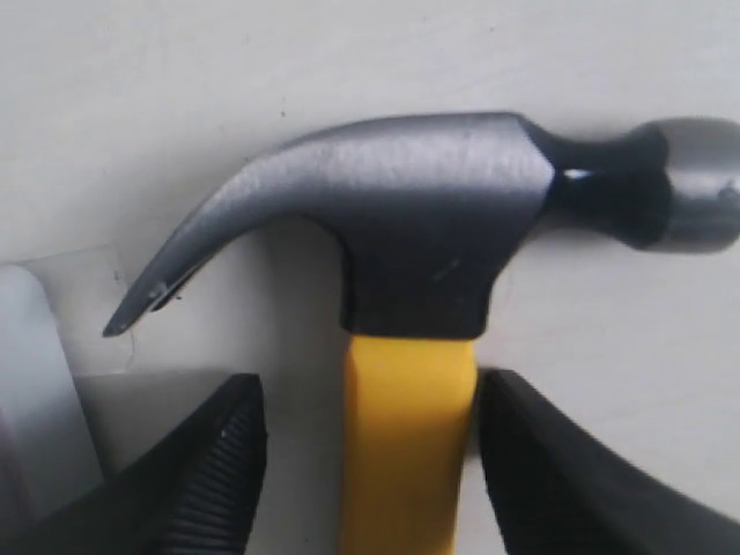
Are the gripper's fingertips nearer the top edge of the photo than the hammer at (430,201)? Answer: No.
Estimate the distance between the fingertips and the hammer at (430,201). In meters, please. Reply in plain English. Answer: The separation between the fingertips and the hammer at (430,201) measures 0.052 meters.
